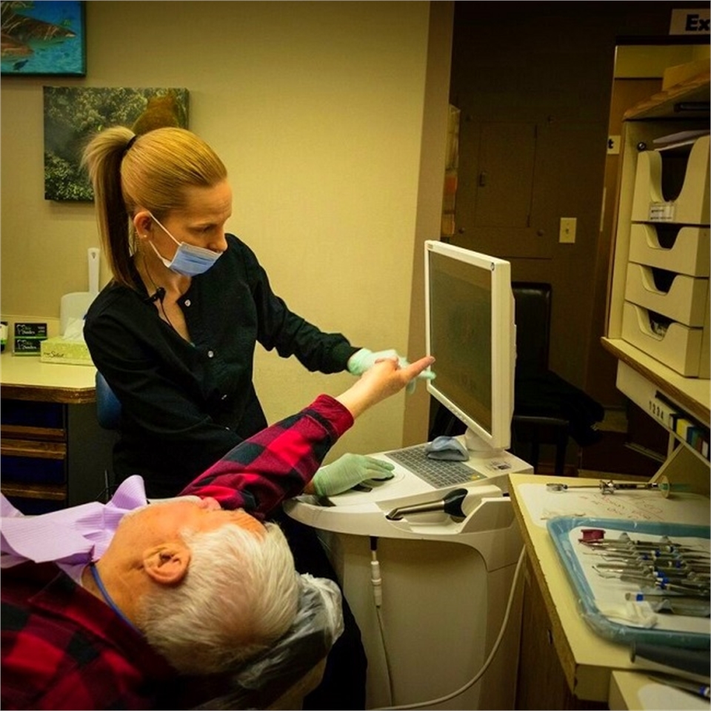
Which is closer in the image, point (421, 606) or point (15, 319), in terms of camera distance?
point (421, 606)

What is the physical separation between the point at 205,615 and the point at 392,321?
1.71 metres

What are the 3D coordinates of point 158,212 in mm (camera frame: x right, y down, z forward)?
(-410, -299, 1548)

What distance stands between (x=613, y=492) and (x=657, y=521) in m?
0.15

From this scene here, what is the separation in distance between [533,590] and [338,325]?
130 centimetres

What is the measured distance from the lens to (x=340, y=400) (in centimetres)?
139

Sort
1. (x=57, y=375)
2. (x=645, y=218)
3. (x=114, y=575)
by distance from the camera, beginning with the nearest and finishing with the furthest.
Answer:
1. (x=114, y=575)
2. (x=645, y=218)
3. (x=57, y=375)

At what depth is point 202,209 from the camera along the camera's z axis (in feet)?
5.05

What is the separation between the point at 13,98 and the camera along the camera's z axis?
2600 mm

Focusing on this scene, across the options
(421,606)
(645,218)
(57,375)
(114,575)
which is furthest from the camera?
(57,375)

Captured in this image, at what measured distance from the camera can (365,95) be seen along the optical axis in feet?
7.92

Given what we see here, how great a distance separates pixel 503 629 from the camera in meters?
1.54

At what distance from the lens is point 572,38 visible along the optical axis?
358cm

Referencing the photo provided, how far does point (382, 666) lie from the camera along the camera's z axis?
158 centimetres

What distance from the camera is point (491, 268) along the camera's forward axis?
1.40m

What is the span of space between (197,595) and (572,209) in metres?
3.26

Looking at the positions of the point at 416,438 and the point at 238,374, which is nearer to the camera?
the point at 238,374

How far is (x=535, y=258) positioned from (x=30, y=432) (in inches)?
100.0

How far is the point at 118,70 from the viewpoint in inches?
99.4

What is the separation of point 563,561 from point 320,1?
1.98m

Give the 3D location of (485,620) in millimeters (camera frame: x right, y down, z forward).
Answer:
(273, 557, 1562)

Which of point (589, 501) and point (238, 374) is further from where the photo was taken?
point (238, 374)

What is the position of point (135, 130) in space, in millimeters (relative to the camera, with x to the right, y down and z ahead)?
(-737, -752, 2484)
